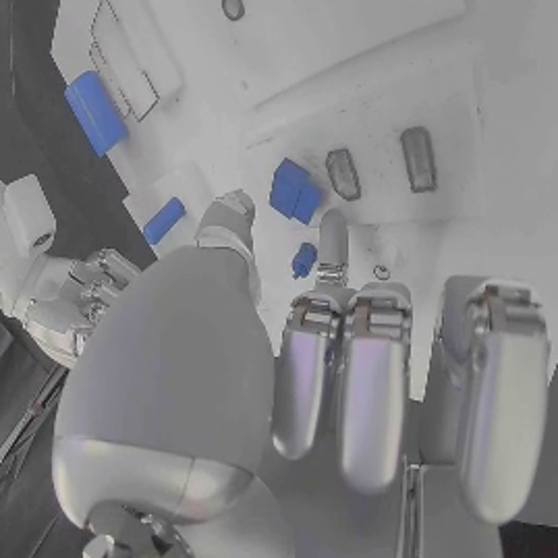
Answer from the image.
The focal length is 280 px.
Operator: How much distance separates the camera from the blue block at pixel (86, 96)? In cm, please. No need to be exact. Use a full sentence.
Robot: The camera sees the blue block at pixel (86, 96) at a depth of 21 centimetres.
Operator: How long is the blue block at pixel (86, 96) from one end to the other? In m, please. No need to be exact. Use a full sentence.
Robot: The physical length of the blue block at pixel (86, 96) comes to roughly 0.06 metres.
